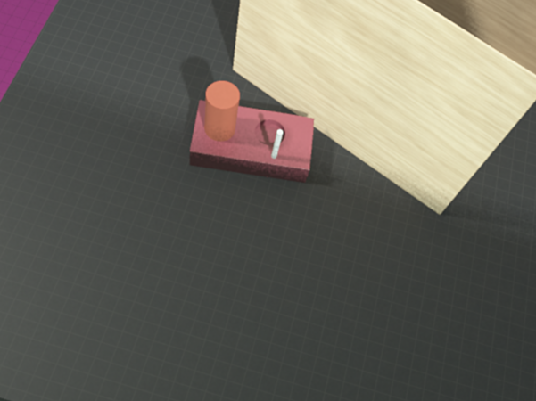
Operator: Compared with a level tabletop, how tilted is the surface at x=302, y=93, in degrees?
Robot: 90°.
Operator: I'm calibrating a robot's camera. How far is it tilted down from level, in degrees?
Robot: 63°.
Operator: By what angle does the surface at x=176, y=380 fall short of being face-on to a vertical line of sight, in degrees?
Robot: 0°.
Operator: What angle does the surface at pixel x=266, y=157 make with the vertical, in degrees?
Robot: 89°.
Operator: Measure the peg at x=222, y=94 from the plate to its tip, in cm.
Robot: 5 cm.
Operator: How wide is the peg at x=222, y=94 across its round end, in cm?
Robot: 3 cm.
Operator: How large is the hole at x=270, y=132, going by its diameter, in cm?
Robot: 3 cm.
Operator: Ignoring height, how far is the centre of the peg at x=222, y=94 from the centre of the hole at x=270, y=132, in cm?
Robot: 4 cm.
